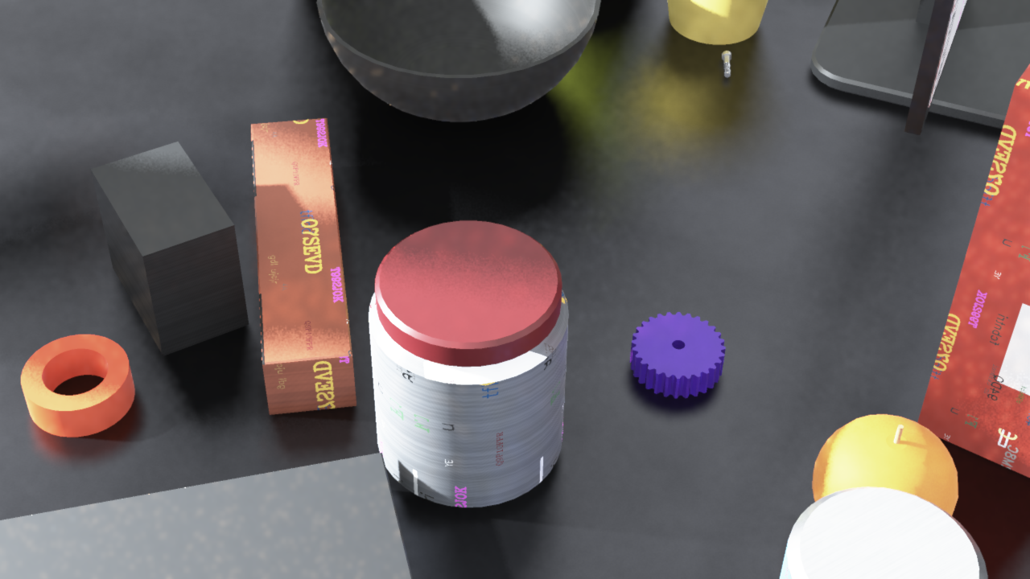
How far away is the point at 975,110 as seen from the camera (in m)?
0.944

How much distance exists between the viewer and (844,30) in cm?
100.4

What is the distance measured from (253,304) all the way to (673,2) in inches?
14.13

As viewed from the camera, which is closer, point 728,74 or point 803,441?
point 803,441

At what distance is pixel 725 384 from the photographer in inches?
30.99

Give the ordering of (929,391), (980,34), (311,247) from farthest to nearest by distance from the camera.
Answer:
(980,34), (311,247), (929,391)

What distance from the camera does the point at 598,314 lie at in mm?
823

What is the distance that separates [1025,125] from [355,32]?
46.4 cm

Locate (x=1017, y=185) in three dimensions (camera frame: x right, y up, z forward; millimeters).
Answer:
(212, 44, 651)

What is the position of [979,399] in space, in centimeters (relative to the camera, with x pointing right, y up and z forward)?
(22.1, -5.2, 73.3)

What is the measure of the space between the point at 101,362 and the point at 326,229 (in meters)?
0.133

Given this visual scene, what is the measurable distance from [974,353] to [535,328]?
0.213m

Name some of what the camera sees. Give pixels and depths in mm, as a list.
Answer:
- bolt (727, 63): 984 mm

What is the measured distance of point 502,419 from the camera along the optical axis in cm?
68.2

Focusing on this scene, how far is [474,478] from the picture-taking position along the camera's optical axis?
70.6cm

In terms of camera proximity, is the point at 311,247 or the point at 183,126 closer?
the point at 311,247

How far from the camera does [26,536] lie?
0.677m

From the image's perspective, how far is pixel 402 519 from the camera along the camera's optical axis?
0.722 m
